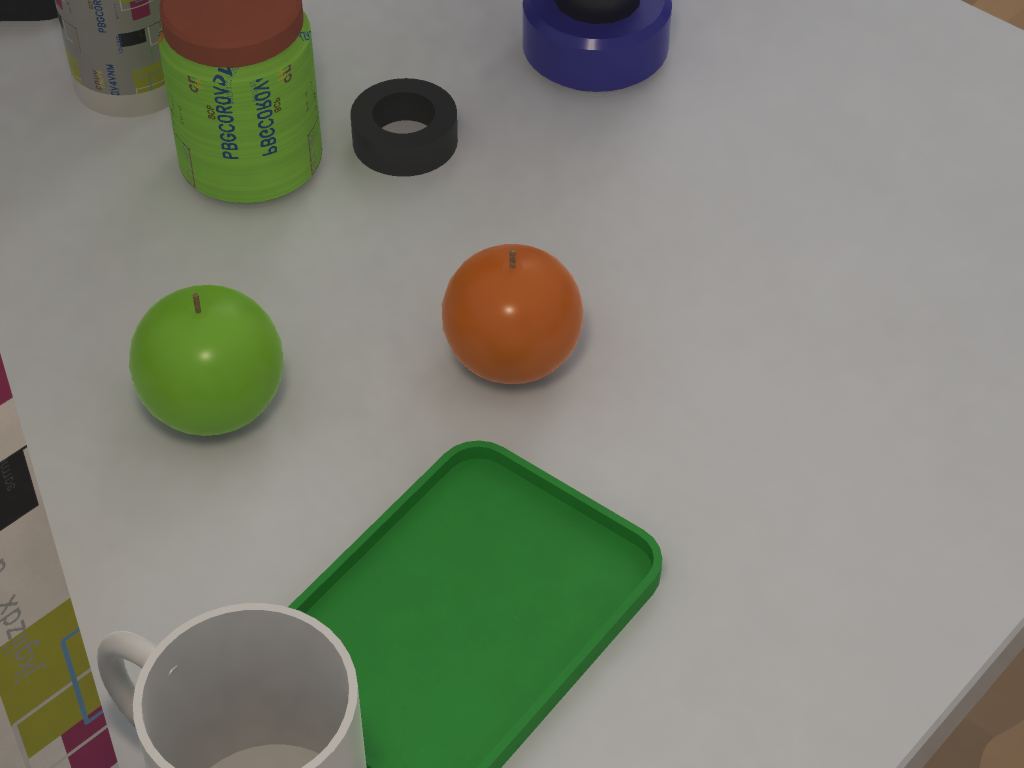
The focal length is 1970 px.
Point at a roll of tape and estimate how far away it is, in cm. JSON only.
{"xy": [405, 146], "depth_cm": 98.4}
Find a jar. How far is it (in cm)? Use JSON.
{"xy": [241, 95], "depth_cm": 92.5}
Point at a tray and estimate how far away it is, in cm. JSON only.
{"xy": [478, 606], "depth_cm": 81.9}
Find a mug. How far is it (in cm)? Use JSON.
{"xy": [239, 691], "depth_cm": 74.3}
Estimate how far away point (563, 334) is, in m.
0.873
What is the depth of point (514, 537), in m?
0.842
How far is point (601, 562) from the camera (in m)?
0.834
